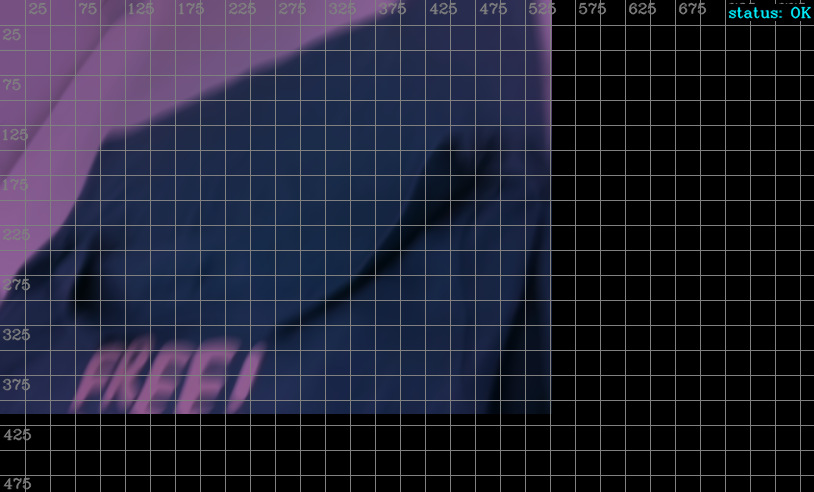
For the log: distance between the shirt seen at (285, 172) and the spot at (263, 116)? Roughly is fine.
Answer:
Approx. 10 centimetres.
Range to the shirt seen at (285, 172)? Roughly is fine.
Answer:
Approx. 43 centimetres.
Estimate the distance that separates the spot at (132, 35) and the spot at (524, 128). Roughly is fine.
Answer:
Approx. 84 centimetres.
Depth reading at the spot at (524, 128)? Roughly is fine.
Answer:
Approx. 31 centimetres.
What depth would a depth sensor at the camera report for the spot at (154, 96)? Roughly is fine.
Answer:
Approx. 72 centimetres.
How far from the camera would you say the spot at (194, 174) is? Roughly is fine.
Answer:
Approx. 52 centimetres.
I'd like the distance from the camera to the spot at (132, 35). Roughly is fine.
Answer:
Approx. 98 centimetres.
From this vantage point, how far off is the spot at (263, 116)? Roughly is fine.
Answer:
Approx. 51 centimetres.
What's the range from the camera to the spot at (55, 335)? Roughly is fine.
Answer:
Approx. 48 centimetres.
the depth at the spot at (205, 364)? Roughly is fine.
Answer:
Approx. 35 centimetres.
